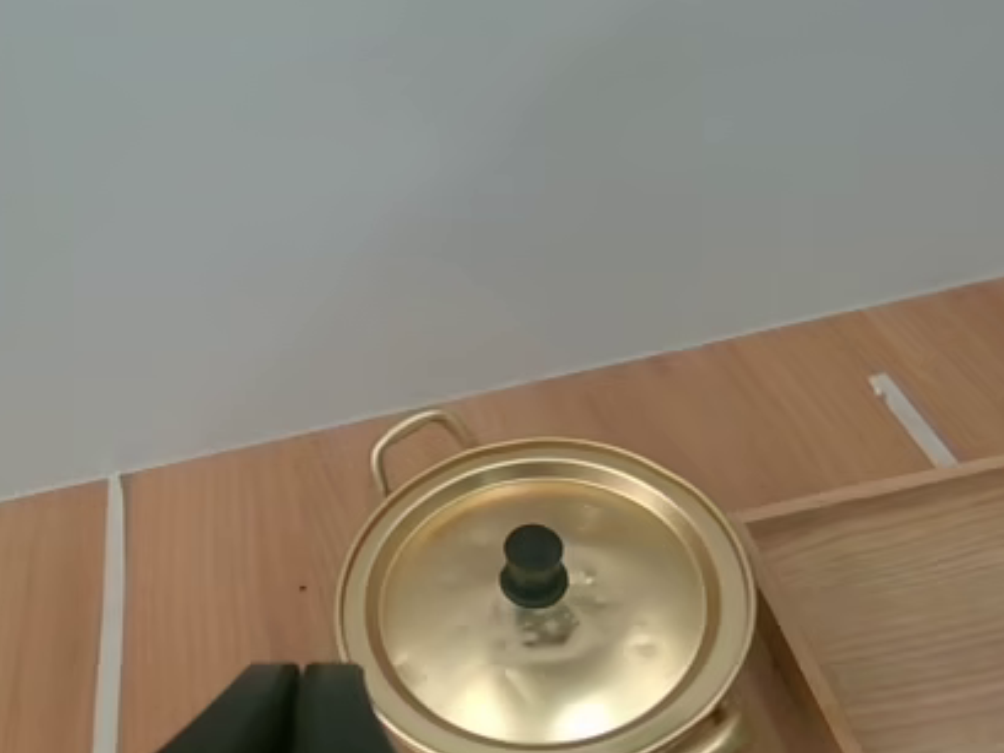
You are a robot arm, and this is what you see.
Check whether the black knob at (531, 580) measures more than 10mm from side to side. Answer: Yes.
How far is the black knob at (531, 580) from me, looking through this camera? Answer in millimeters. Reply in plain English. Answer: Seen from the camera, the black knob at (531, 580) lies at a depth of 371mm.
